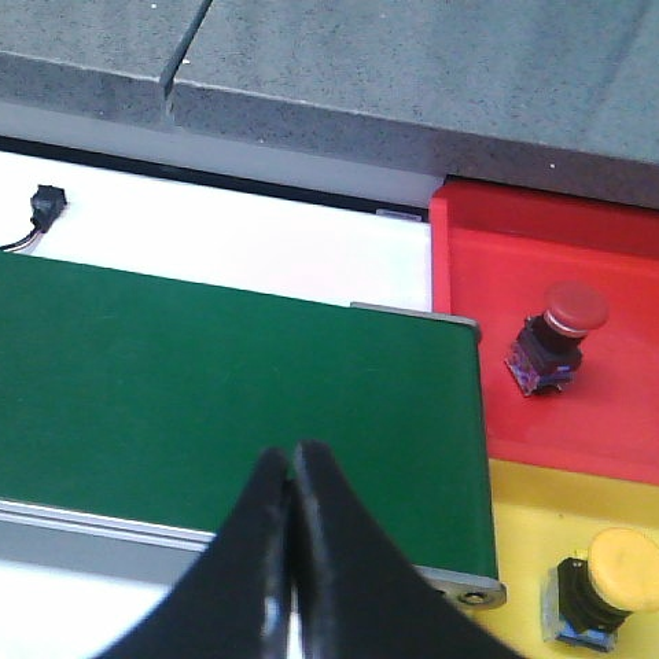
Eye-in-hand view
In this wrist-cam shot, is the yellow tray located at (x=552, y=511) on the left or the right side of the fingers?

right

Side of the red-capped button with respect to the end effector: left or right?

right

how much left or right till im lined up with the yellow cap
(in mm)

right by 146 mm

How far sideways must you move the gripper to be aligned with the red tray located at (x=643, y=415) in mm?

right by 227 mm

Tool tip moves 450 mm along its heading. Still short of the red tray located at (x=643, y=415) afterwards? Yes or no?

no

What forward advance puts the fingertips level with the yellow tray located at (x=552, y=511) in mm?

219 mm

Can you tell how far the red-capped button is from the camera in mm?

390 mm

